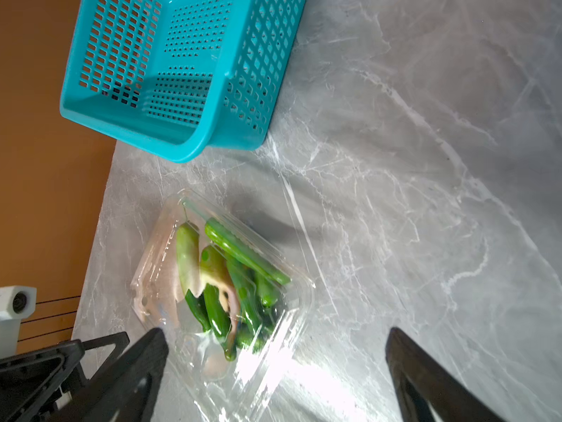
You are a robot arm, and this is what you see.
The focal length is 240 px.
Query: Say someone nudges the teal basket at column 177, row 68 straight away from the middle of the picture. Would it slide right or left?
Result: left
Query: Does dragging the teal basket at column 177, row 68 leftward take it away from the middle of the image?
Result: yes
